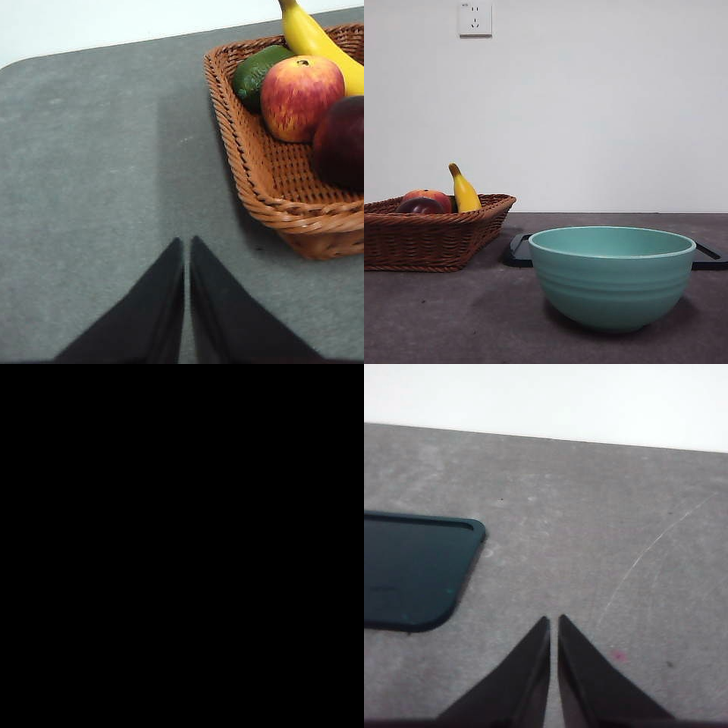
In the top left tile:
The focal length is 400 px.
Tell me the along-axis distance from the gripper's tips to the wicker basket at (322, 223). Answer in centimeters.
Roughly 7.4 centimeters

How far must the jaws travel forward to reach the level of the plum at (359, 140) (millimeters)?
Roughly 152 millimeters

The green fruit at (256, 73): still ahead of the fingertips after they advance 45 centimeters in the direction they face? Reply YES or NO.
NO

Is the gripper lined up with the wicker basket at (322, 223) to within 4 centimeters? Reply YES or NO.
NO

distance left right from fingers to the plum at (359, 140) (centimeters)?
Right 11.5 centimeters

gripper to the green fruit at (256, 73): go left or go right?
Right

